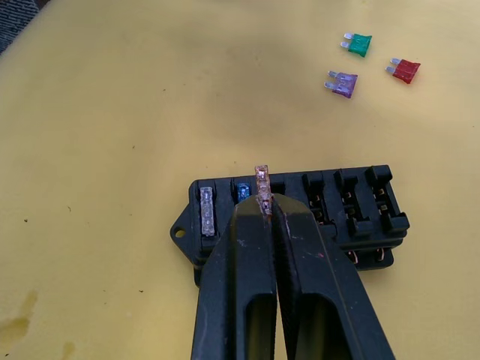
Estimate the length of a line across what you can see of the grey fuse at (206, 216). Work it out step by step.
True size ≈ 2.2 cm
Edges: (205, 186), (208, 235)
Size in the image = √((208 - 205)² + (235 - 186)²) = 49 px
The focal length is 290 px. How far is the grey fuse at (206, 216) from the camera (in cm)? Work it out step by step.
Depth = focal length × true size / size in the image = 290 × 2.2 / 49 = 13.0 cm
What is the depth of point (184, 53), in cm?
19.3
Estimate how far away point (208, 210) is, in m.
0.126
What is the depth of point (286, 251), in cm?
6.9
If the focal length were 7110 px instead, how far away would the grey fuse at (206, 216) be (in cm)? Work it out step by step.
Depth = focal length × true size / size in the image = 7110 × 2.2 / 49 = 319.2 cm
